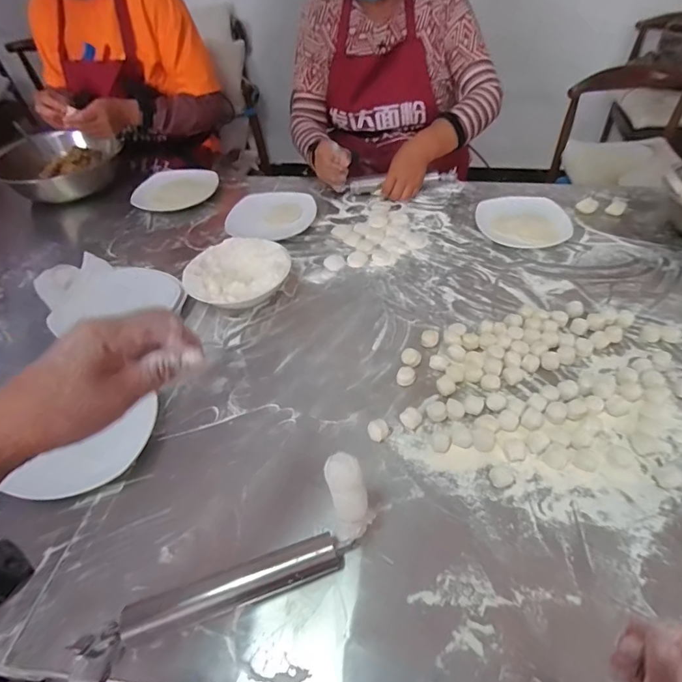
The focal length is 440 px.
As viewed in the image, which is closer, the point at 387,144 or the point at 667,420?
the point at 667,420

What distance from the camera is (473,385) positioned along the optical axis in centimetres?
60.7

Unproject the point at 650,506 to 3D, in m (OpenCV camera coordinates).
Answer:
(0.357, 0.190, 0.466)

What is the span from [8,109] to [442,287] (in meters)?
1.998

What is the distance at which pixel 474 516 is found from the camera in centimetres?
48.2

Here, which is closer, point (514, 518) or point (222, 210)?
point (514, 518)

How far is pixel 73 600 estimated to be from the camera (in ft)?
1.570

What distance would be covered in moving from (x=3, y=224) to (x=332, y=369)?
97.5 cm

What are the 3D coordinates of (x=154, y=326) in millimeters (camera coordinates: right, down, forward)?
(-116, -9, 300)

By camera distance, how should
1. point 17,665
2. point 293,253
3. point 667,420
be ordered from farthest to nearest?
point 293,253 > point 667,420 > point 17,665

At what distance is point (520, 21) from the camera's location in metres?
1.827

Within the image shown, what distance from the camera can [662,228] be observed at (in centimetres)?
82.3

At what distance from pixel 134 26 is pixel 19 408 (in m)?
1.098

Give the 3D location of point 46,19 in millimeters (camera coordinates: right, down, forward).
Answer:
(-634, -704, 1080)

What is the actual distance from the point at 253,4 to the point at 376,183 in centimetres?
146.7

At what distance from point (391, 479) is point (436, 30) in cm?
96.7

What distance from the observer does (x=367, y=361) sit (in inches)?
25.90

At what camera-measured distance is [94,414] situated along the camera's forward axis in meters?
0.272

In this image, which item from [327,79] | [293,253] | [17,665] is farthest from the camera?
[327,79]

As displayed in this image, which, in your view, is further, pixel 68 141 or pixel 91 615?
pixel 68 141

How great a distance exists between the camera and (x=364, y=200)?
976 millimetres

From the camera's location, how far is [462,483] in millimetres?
512

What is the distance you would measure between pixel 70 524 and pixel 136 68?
1001 millimetres
